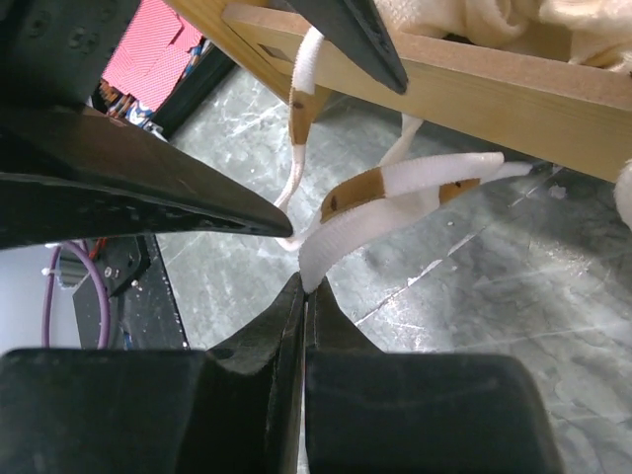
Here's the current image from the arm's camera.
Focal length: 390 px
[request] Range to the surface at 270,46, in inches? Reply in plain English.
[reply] It's about 8.0 inches away.
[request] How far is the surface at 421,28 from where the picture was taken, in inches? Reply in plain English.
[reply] Roughly 5.4 inches.
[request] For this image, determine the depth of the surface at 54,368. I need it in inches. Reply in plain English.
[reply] The camera is 1.3 inches from the surface at 54,368.
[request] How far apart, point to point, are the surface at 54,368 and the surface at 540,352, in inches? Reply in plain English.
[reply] Approximately 7.5 inches.
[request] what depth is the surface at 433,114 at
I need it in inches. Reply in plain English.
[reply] About 6.5 inches.
